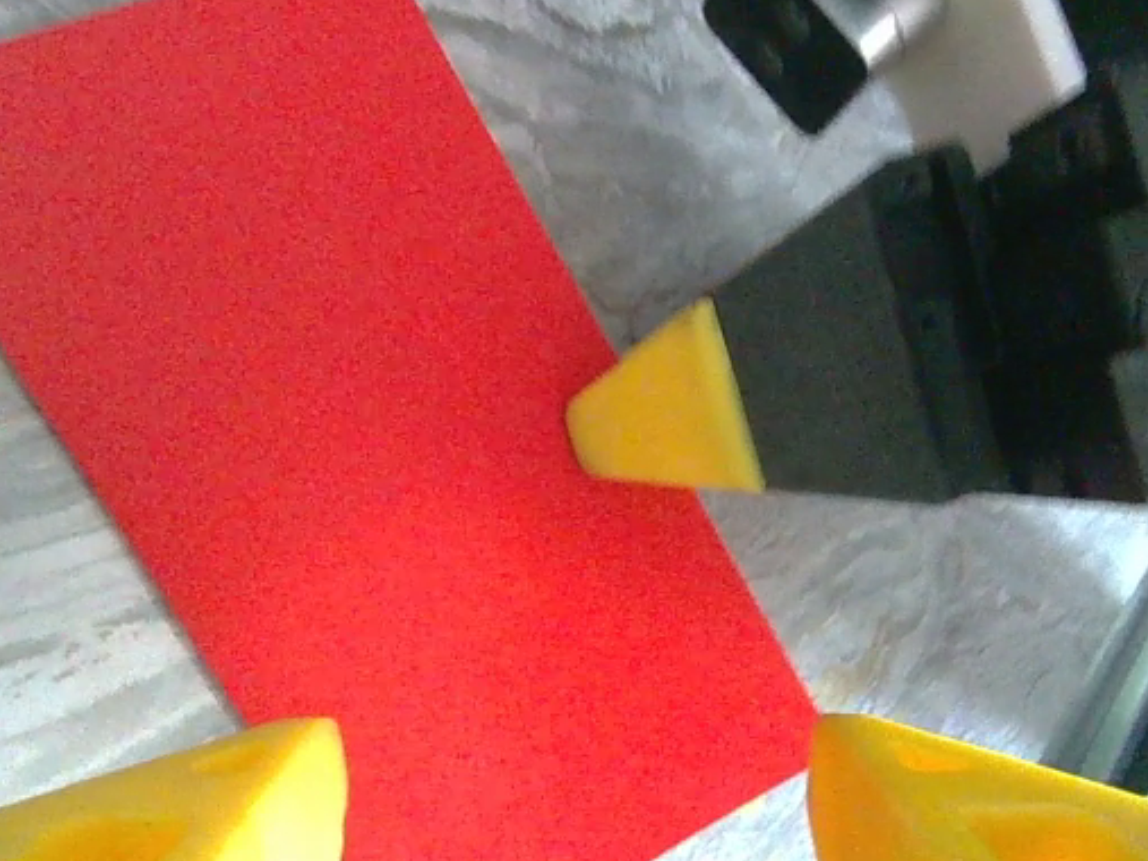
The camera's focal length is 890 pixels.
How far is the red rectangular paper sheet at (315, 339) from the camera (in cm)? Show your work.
Real size ≈ 20.7 cm
Endpoints: (105, 13), (649, 857)
Size in the image = √((649 - 105)² + (857 - 13)²) = 1004 px
Depth = focal length · real size / size in the image = 890 · 20.7 / 1004 = 18.3 cm
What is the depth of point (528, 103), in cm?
21.6
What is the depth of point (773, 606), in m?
0.239
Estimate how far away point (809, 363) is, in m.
0.153
